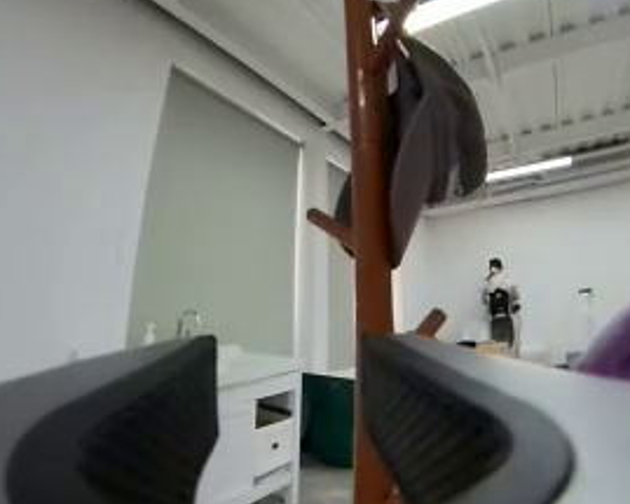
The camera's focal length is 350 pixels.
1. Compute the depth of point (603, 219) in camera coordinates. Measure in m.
Approximately 3.884 m.
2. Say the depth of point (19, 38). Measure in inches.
Estimated at 41.6 in.
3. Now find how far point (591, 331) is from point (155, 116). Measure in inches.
I'd say 205.0 in.
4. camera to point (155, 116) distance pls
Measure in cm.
Maybe 168.5 cm.
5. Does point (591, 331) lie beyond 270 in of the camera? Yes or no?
no
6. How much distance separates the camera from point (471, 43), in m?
Estimated at 2.127 m.
